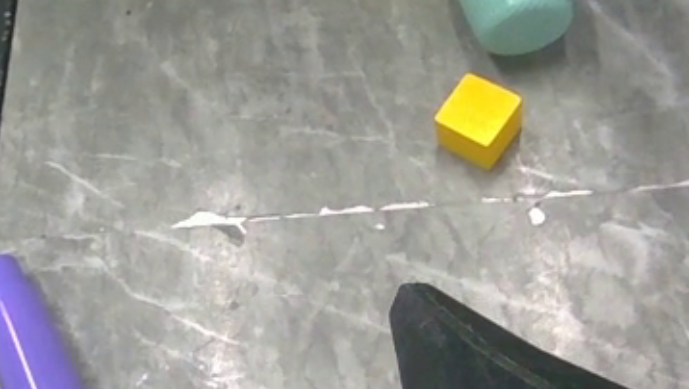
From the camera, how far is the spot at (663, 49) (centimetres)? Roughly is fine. 37 centimetres
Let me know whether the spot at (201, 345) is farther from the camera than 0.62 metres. no
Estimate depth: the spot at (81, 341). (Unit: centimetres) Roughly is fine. 36 centimetres
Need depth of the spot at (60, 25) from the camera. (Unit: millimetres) 432 millimetres
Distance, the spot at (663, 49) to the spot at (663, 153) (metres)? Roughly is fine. 0.05 metres
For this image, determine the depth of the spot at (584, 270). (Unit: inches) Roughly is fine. 14 inches
